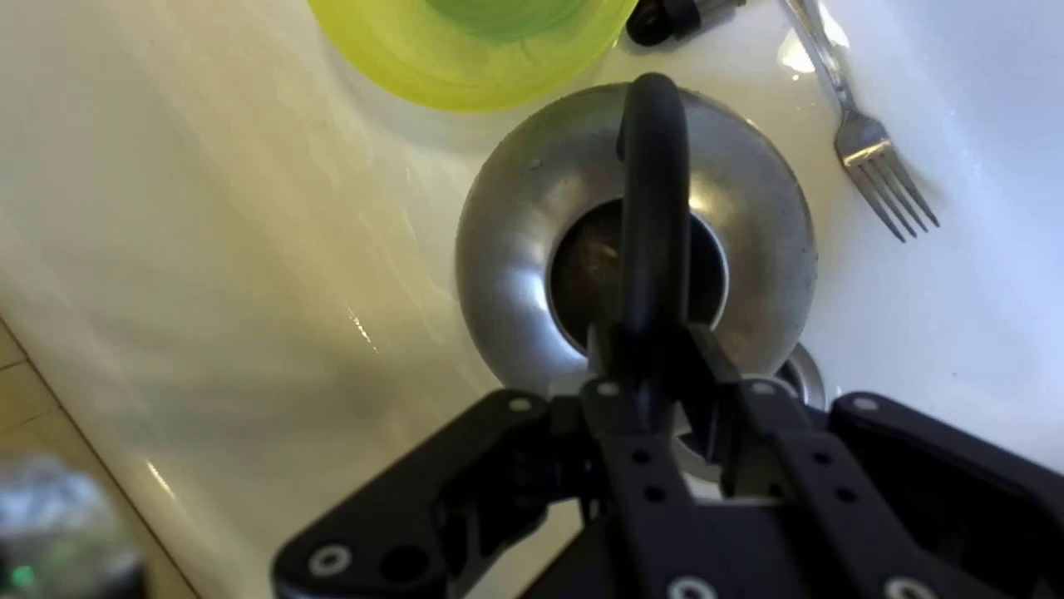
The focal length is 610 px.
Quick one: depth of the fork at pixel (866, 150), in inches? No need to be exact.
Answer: 13 inches.
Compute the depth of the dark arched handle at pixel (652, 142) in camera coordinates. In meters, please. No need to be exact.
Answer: 0.16 meters.
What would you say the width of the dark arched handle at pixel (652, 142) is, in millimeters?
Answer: 16 millimeters.
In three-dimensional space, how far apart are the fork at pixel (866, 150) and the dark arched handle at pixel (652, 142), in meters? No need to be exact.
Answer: 0.24 meters.
